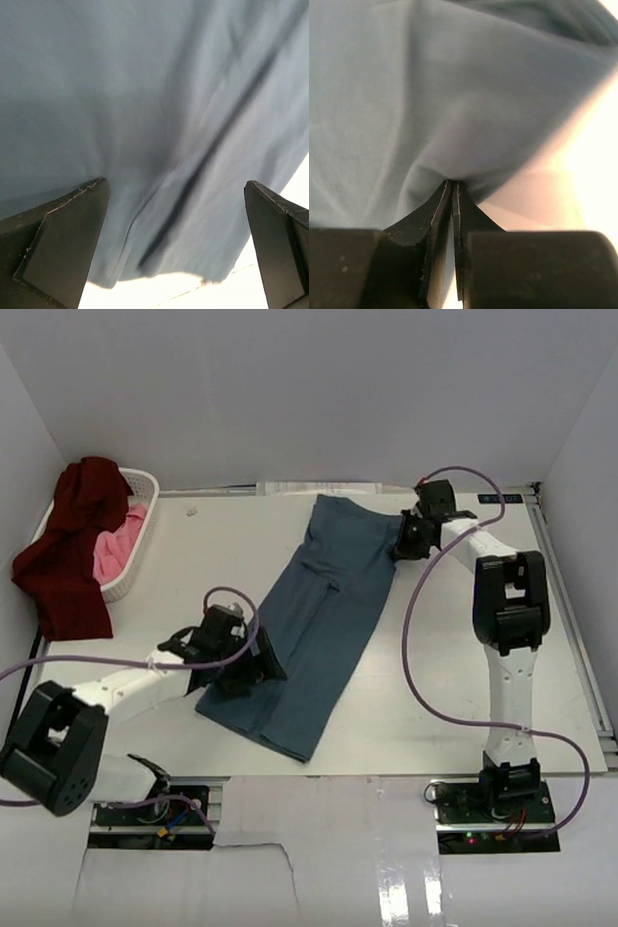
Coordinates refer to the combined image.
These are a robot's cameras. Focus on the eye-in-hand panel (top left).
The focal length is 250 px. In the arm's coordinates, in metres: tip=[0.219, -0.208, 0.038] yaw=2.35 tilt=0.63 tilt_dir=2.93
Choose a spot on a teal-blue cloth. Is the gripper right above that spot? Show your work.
Teal-blue cloth: at (143, 83)
Spot straight below the gripper: (156, 166)
Offset right in the image ≈ -0.005 m
Offset up in the image ≈ 0.055 m
Image right, in the arm's axes = (cos(yaw), sin(yaw)) = (cos(2.35), sin(2.35)) = (-0.703, 0.711)
Image up, in the arm's axes = (-sin(yaw), cos(yaw)) = (-0.711, -0.703)
Move = offset right × image right + offset up × image up = -0.005 × (-0.703, 0.711) + 0.055 × (-0.711, -0.703) = (-0.036, -0.042) m
Goal = tip + move = (0.219, -0.208) + (-0.036, -0.042) = (0.183, -0.250) m
Length of the move = √((-0.036)² + (-0.042)²) = 0.055 m
Lined up (within 0.02 m)? 0.055 ≥ 0.02, so no
